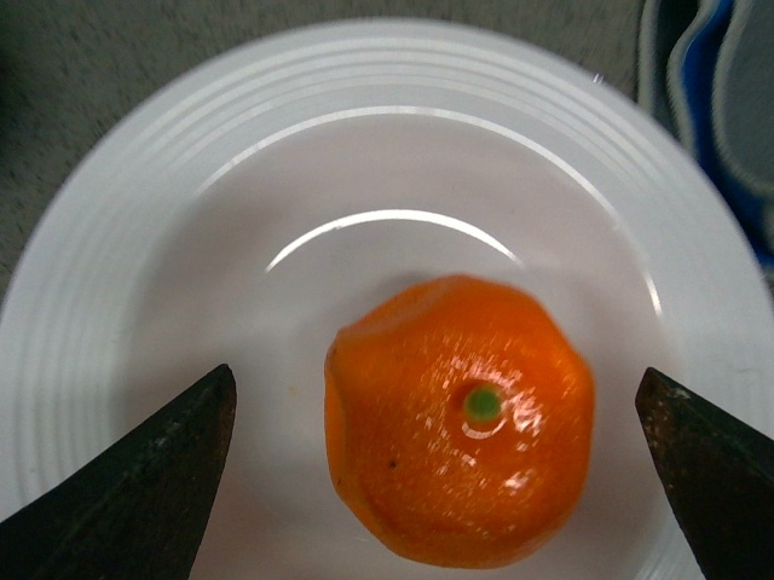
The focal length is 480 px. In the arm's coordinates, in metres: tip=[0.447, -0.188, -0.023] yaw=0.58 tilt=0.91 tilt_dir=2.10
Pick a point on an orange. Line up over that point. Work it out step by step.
Orange: pixel (460, 423)
Going straight down, the gripper lands at: (434, 384)
Offset right in the image ~ 0.005 m
Offset up in the image ~ -0.008 m
Image right, in the arm's axes = (cos(yaw), sin(yaw)) = (cos(0.58), sin(0.58)) = (0.836, 0.548)
Image up, in the arm's axes = (-sin(yaw), cos(yaw)) = (-0.548, 0.836)
Move = offset right * image right + offset up * image up = 0.005 * (0.836, 0.548) + (-0.008) * (-0.548, 0.836) = (0.009, -0.004) m
Target = tip + move = (0.447, -0.188) + (0.009, -0.004) = (0.456, -0.192) m
Length of the move = sqrt(0.009**2 + (-0.004)**2) = 0.010 m
Lined up to begin with (within 0.02 m)? 0.010 < 0.02, so yes
